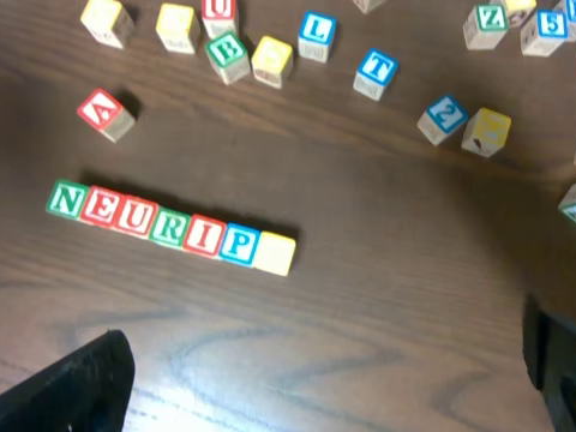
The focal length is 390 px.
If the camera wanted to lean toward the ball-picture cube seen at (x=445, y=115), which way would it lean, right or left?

right

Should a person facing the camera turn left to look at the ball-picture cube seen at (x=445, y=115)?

yes

